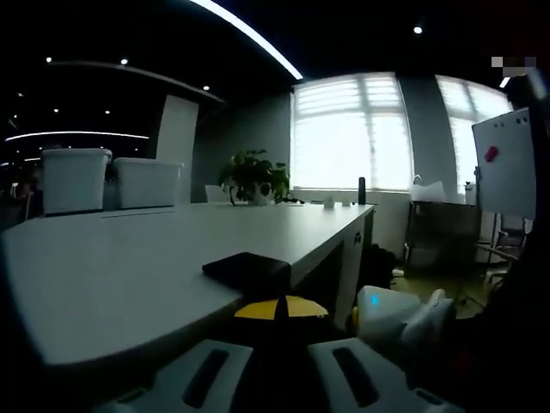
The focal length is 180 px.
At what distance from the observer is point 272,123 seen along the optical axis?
9.096ft

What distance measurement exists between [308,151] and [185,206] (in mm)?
2070

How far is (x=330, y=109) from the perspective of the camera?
2292mm

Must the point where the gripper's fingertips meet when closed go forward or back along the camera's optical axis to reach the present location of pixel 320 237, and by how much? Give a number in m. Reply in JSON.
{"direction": "forward", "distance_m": 0.123}

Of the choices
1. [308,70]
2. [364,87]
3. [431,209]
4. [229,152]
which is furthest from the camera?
[229,152]

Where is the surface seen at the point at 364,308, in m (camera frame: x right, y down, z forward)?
(0.053, 0.062, 0.093)

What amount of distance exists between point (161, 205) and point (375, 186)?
2204 mm

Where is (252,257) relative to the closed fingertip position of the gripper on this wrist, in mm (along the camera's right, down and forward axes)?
(-21, -10, 24)

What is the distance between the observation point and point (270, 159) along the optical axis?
2.811 meters

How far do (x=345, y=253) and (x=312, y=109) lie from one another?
8.670ft

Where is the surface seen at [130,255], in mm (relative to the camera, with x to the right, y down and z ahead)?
(-157, 49, 136)

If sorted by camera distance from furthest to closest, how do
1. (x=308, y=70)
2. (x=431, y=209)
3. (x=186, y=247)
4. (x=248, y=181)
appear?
(x=308, y=70), (x=431, y=209), (x=248, y=181), (x=186, y=247)

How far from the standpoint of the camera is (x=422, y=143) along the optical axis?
65.03 inches

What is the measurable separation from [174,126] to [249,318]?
3.320 metres

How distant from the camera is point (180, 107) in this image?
248.2 centimetres

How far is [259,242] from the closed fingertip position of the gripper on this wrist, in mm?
107

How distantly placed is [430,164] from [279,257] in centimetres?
243.5

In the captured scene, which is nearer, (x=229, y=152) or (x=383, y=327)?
(x=383, y=327)

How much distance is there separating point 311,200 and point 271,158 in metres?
0.971

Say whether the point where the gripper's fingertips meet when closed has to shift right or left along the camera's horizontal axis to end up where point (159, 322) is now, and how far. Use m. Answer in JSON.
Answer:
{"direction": "left", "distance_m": 0.056}

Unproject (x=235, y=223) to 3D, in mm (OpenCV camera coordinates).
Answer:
(-96, 29, 374)

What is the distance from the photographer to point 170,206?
84.7 cm

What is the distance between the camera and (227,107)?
335.6 cm

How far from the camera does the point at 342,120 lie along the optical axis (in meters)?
2.208

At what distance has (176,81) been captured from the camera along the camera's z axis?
80.00 inches

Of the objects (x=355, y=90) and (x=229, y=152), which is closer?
(x=355, y=90)

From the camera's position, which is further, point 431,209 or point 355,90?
point 355,90
